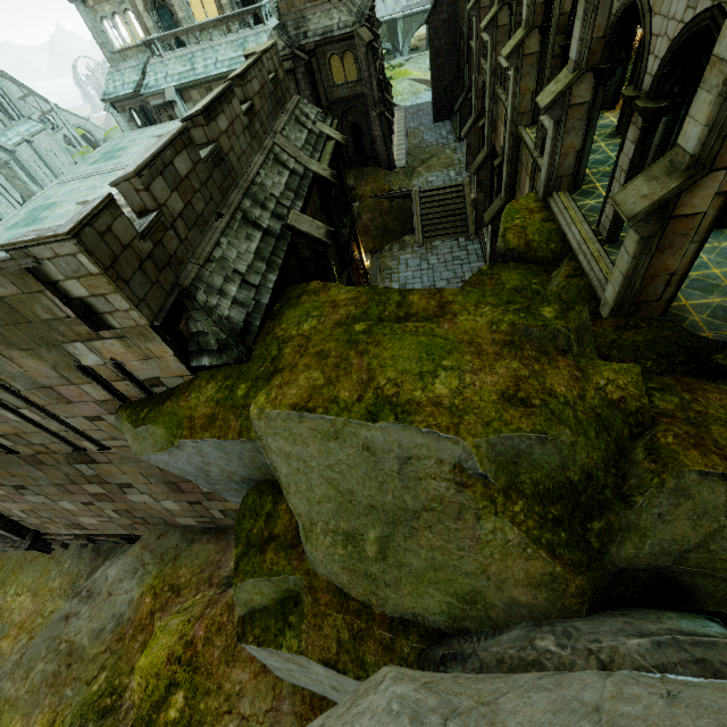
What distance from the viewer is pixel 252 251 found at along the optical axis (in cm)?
978

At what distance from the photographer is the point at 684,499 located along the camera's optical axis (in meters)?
3.88

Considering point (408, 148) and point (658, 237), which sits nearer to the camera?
point (658, 237)

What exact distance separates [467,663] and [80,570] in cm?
2137

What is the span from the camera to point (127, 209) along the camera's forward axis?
1095cm

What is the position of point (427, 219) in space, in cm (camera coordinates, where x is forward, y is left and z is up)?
(2747, -485, 1086)

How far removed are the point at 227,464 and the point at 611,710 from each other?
6.92 metres

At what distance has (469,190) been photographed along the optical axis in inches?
1061

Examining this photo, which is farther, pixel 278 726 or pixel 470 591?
pixel 278 726

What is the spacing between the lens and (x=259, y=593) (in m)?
6.37

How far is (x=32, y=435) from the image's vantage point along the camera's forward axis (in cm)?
1138

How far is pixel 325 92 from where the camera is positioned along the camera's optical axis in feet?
90.9

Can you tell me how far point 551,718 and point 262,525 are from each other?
5.54 metres

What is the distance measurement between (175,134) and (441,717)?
10710mm

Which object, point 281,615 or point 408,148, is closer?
point 281,615

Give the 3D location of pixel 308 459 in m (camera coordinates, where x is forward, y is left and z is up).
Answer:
(5.32, 0.81, -1.41)

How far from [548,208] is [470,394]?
10363 millimetres

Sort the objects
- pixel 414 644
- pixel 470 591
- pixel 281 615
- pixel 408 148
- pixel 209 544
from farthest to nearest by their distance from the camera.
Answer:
pixel 408 148 → pixel 209 544 → pixel 281 615 → pixel 414 644 → pixel 470 591

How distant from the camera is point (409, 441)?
4586mm

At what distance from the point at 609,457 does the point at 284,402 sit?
4.25 meters

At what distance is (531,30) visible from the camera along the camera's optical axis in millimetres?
13273

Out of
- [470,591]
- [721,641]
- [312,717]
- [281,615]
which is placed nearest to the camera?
[721,641]

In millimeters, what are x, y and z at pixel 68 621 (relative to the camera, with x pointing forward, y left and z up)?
(13781, 11176, -9798)
